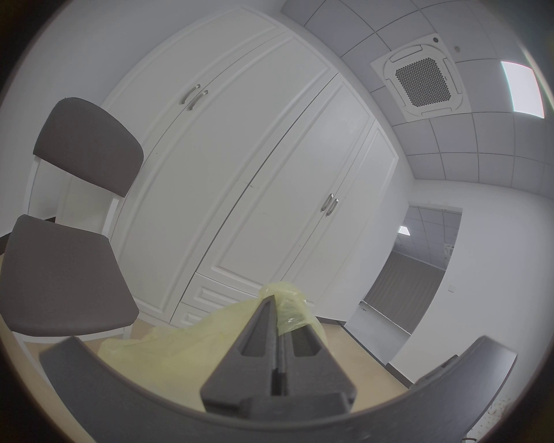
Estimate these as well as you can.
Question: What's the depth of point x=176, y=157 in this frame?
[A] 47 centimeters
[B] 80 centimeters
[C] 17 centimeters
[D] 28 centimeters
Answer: [A] 47 centimeters

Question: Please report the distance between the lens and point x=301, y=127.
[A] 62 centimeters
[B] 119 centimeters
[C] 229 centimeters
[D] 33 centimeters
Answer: [A] 62 centimeters

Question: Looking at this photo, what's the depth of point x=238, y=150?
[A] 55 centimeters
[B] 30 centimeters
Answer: [A] 55 centimeters

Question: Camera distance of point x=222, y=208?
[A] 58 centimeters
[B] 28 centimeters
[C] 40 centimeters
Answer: [A] 58 centimeters

